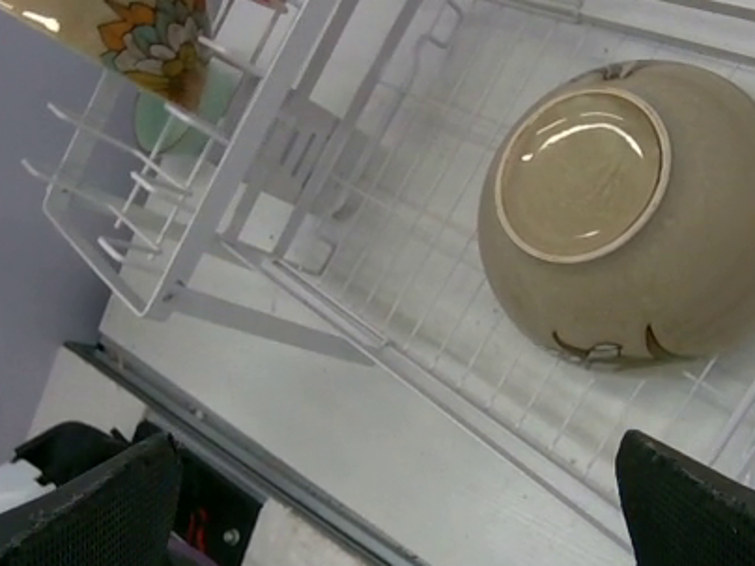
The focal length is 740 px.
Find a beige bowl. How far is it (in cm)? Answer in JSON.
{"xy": [641, 215], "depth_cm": 34.3}
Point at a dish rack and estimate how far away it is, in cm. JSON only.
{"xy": [346, 198], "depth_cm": 63.5}
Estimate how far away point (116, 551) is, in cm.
11.3
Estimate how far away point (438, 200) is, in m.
0.586
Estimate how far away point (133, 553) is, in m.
0.119
